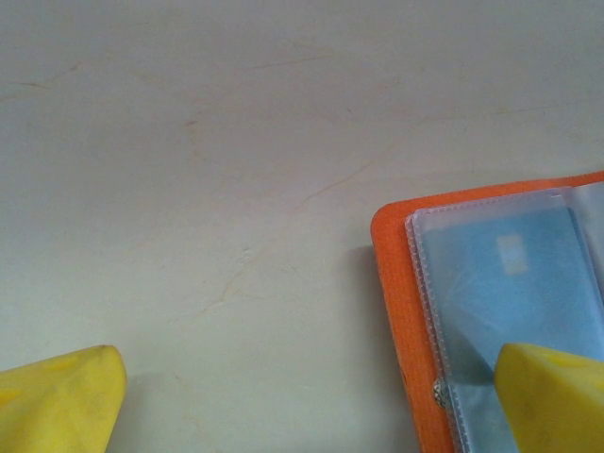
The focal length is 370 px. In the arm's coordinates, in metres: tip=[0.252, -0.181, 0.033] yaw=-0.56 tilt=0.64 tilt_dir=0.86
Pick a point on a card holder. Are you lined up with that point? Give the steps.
Card holder: at (389, 284)
Spot straight below the gripper: (301, 353)
Offset right in the picture ≈ 0.022 m
Offset up in the picture ≈ 0.020 m
Picture right, in the arm's axes = (cos(yaw), sin(yaw)) = (cos(-0.56), sin(-0.56)) = (0.847, -0.531)
Picture up, in the arm's axes = (-sin(yaw), cos(yaw)) = (0.531, 0.847)
Move = offset right · picture right + offset up · picture up = 0.022 · (0.847, -0.531) + 0.020 · (0.531, 0.847) = (0.029, 0.005) m
Target = tip + move = (0.252, -0.181) + (0.029, 0.005) = (0.281, -0.176) m
Length of the move = √(0.029² + 0.005²) = 0.029 m
Lined up (within 0.02 m)? 0.029 ≥ 0.02, so no
